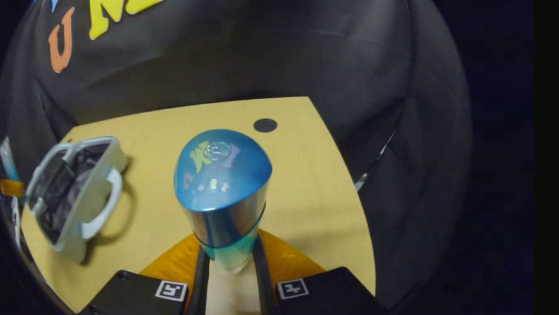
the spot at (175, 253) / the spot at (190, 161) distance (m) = 0.075
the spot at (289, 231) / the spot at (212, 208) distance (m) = 0.281
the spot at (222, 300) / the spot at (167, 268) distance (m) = 0.216
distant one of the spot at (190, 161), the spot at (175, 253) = spot at (175, 253)
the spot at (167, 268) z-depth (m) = 0.082
